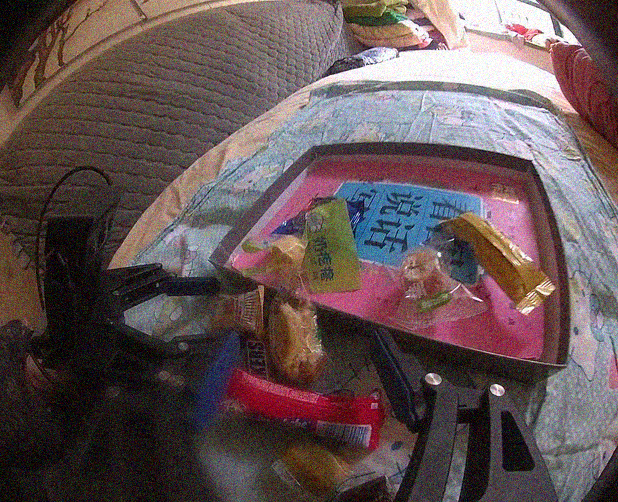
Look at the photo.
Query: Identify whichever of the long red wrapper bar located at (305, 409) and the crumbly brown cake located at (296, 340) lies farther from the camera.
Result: the crumbly brown cake
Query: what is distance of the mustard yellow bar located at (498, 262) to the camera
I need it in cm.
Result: 11.4 cm
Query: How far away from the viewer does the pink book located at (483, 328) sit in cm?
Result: 12.1 cm
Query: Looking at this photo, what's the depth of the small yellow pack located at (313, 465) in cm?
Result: 9.8 cm
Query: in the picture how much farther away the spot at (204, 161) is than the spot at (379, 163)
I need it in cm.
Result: 24.5 cm
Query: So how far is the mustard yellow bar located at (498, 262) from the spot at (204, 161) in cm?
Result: 61.9 cm
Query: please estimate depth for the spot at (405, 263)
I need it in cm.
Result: 14.3 cm
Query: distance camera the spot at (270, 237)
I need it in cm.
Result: 19.7 cm
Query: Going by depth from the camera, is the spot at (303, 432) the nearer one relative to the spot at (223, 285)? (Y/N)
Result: Y
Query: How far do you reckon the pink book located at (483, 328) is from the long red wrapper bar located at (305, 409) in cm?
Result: 12.3 cm
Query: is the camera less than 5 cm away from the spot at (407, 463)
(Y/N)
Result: N
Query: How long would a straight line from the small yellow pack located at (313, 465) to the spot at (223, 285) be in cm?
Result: 18.5 cm
